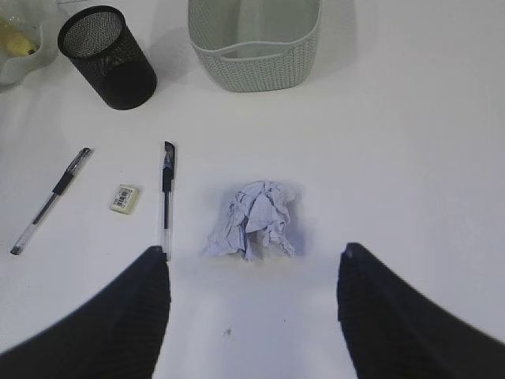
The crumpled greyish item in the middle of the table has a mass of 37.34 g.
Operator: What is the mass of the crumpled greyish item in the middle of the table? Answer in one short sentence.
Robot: The crumpled greyish item has a mass of 37.34 g.
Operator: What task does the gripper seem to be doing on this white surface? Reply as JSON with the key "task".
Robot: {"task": "tidying up a tabletop"}
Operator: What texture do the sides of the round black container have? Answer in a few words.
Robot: A fine mesh
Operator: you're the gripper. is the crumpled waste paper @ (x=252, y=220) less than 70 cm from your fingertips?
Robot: Yep
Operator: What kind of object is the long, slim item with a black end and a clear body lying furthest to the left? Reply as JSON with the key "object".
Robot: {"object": "pen"}
